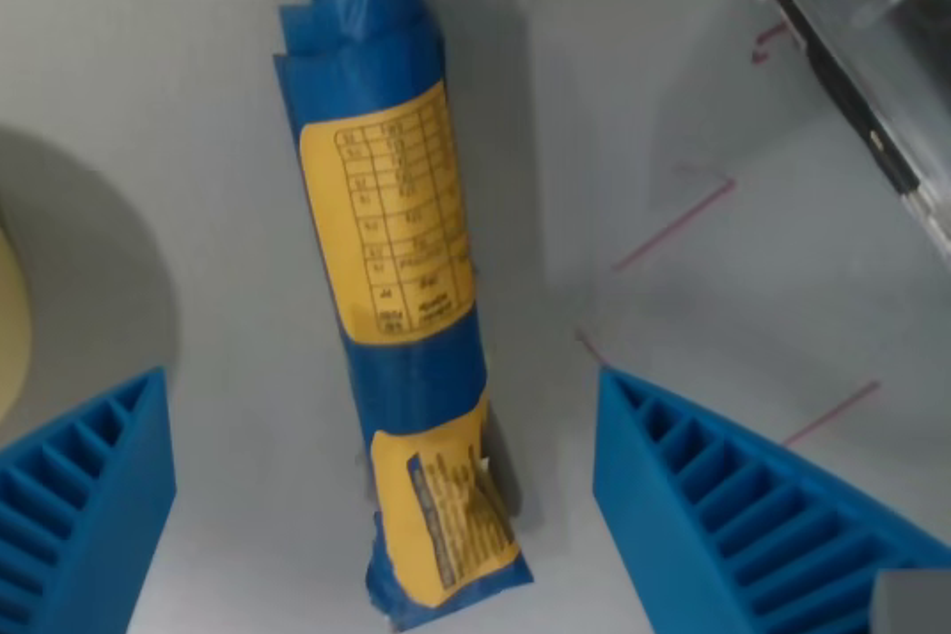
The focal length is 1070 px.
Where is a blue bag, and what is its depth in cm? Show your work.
Position in the image: (400, 290)
Opposite edges: (335, 304), (475, 279)
Apparent span = √((475 - 335)² + (304 - 279)²) = 142 px
Real span ≈ 3.1 cm
Depth = focal length · real span / apparent span = 1070 · 3.1 / 142 = 23.4 cm
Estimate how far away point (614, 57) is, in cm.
24.1
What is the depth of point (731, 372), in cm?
27.0
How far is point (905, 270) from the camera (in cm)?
25.8
